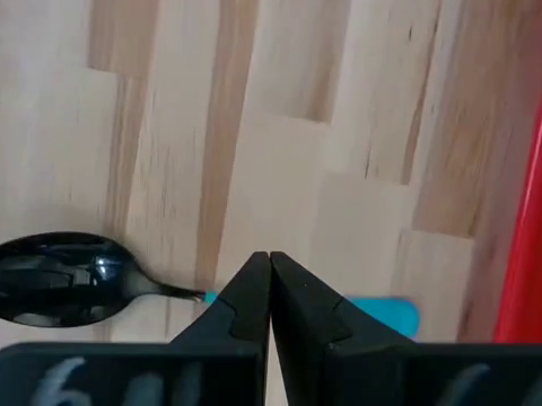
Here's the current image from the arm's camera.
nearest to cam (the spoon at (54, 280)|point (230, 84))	spoon at (54, 280)
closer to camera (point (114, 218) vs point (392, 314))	point (114, 218)
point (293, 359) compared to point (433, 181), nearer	point (293, 359)
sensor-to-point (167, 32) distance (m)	0.160
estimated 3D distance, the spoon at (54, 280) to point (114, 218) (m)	0.036
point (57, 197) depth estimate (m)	0.153
